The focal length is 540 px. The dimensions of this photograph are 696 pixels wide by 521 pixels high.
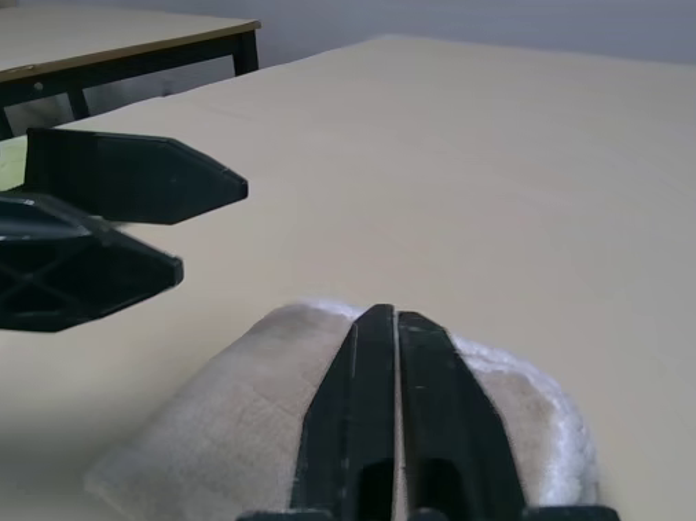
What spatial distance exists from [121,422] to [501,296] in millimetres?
220

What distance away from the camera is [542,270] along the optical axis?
0.35 metres

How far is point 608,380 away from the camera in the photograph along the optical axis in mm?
262

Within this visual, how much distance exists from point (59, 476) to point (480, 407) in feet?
0.71

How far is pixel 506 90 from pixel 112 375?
25.43 inches

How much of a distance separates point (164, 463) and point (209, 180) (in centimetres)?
10.0

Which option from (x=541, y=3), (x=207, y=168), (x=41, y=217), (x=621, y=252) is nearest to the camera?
(x=41, y=217)

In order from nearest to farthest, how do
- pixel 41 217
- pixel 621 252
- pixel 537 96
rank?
1. pixel 41 217
2. pixel 621 252
3. pixel 537 96

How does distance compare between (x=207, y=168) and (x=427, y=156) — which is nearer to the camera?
(x=207, y=168)

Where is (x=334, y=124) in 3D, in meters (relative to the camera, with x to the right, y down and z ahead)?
(-0.016, -0.160, 0.646)

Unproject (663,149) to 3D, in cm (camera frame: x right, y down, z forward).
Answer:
(30.3, -10.7, 52.8)

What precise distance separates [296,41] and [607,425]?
157.3 centimetres

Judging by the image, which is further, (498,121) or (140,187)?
(498,121)

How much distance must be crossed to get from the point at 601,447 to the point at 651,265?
0.546 feet

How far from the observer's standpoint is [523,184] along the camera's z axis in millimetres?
469

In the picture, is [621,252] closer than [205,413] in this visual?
No

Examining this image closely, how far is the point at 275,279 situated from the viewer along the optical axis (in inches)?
13.90

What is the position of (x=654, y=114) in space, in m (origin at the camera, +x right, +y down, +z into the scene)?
(0.345, -0.164, 0.620)

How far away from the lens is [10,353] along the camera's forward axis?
29.9 centimetres

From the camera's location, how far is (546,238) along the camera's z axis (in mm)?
385

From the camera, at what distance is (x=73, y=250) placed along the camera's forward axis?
10.3 centimetres

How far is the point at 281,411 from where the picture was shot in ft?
0.64

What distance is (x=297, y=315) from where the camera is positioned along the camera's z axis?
0.24m
